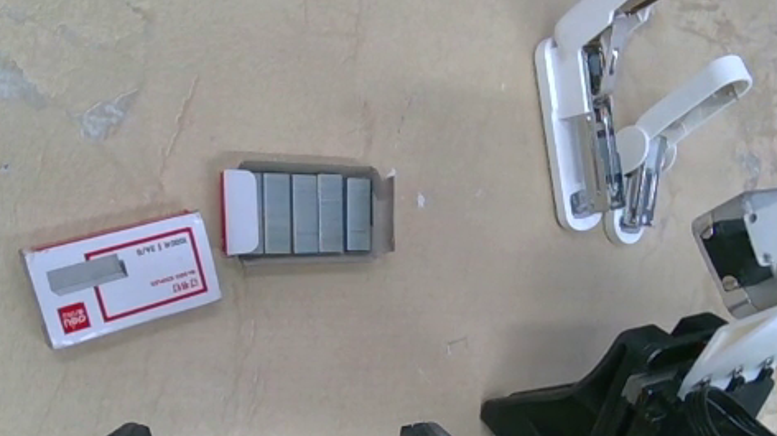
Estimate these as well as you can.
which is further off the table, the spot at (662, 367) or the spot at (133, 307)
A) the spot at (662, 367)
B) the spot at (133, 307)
A
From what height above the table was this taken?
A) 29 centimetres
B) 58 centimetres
A
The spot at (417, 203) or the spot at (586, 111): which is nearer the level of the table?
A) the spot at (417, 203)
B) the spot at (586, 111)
A
